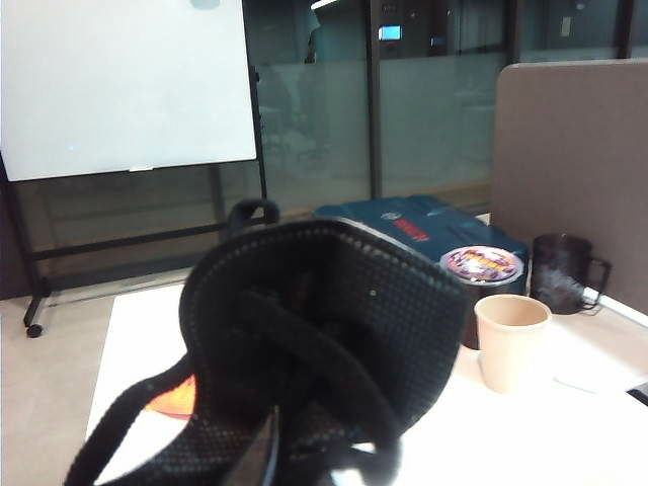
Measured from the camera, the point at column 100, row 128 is 2007 mm away.
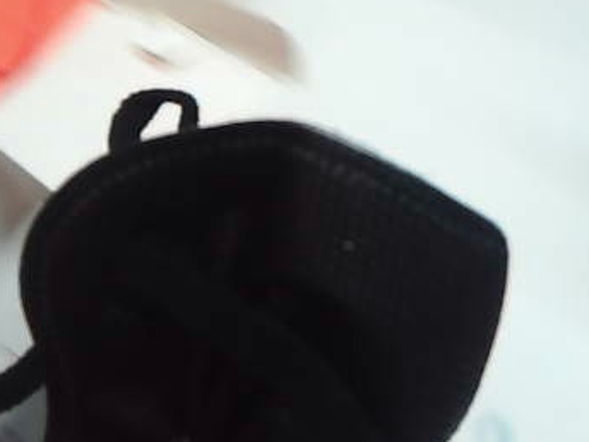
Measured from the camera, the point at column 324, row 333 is 93 mm away.
